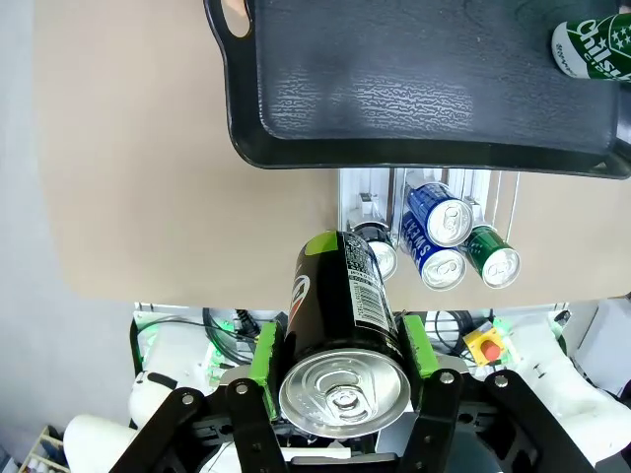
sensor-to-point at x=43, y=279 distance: 163.7 centimeters
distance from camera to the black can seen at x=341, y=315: 13.6 centimeters
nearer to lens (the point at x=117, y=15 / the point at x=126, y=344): the point at x=117, y=15
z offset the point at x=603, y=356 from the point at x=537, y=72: 127.1 centimeters
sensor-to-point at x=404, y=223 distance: 46.6 centimeters
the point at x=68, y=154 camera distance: 46.4 centimeters
